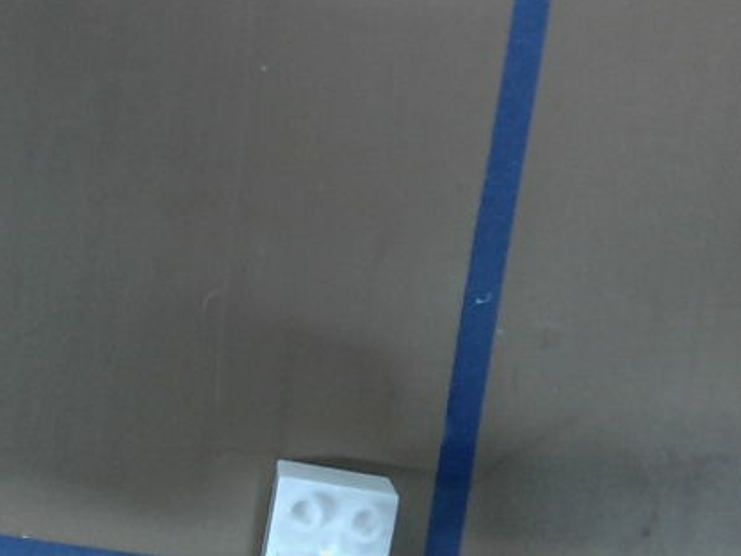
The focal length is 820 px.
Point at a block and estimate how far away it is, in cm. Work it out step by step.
Pixel: (328, 535)
Edges: (267, 526), (388, 547)
Apparent span = √((388 - 267)² + (547 - 526)²) = 123 px
Real span ≈ 3.2 cm
Distance = focal length · real span / apparent span = 820 · 3.2 / 123 = 21.3 cm
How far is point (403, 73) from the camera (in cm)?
22.8
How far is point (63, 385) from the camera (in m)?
0.232
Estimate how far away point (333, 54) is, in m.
0.228
